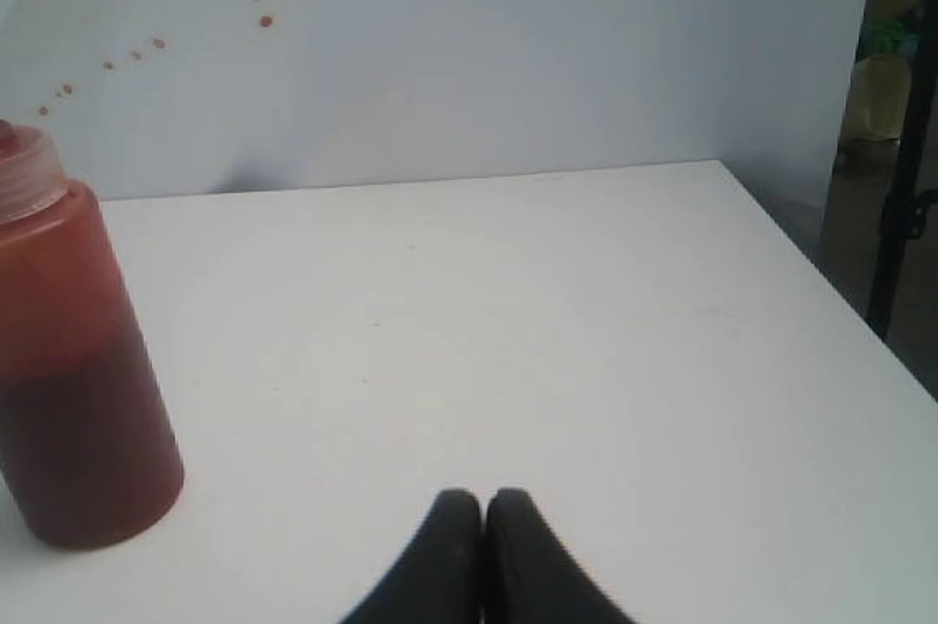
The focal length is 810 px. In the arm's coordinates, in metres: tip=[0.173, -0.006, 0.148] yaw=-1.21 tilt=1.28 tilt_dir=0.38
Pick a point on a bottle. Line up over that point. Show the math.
Bottle: pixel (60, 347)
Going straight down, the gripper lands: below the picture
Error right in the picture ≈ -0.160 m
Error up in the picture ≈ 0.178 m
Picture right, in the arm's axes = (cos(yaw), sin(yaw)) = (cos(-1.21), sin(-1.21)) = (0.353, -0.936)
Picture up, in the arm's axes = (-sin(yaw), cos(yaw)) = (0.936, 0.353)
Move = error right × picture right + error up × picture up = -0.160 × (0.353, -0.936) + 0.178 × (0.936, 0.353) = (0.110, 0.213) m
Target = tip + move = (0.173, -0.006) + (0.110, 0.213) = (0.283, 0.207) m
Distance to move = √(0.110² + 0.213²) = 0.240 m
Already lined up (within 0.02 m)? 0.240 ≥ 0.02, so no
